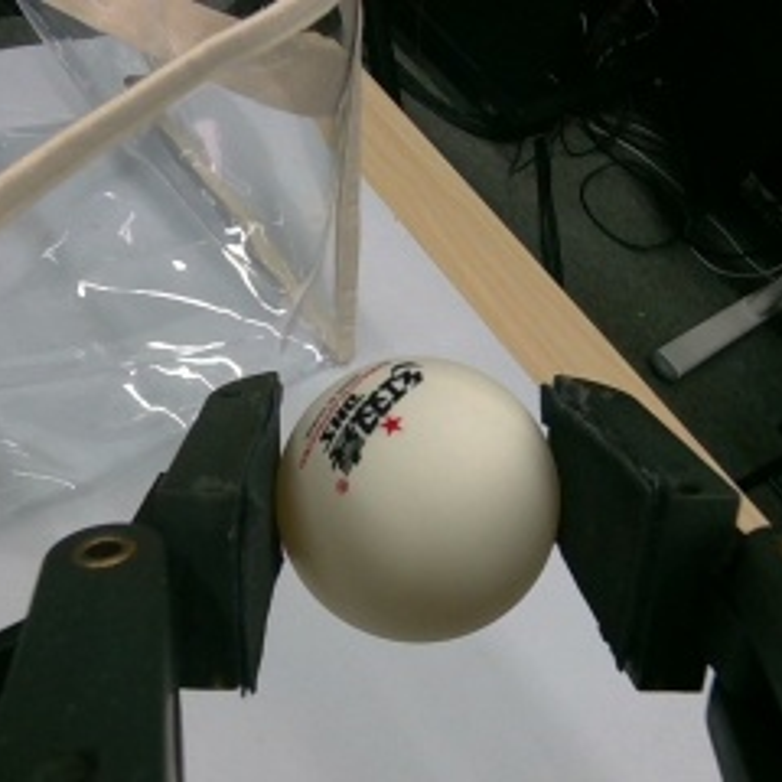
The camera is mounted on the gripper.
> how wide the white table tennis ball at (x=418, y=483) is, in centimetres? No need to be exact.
~4 cm
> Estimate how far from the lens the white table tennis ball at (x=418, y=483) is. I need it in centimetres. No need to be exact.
~9 cm
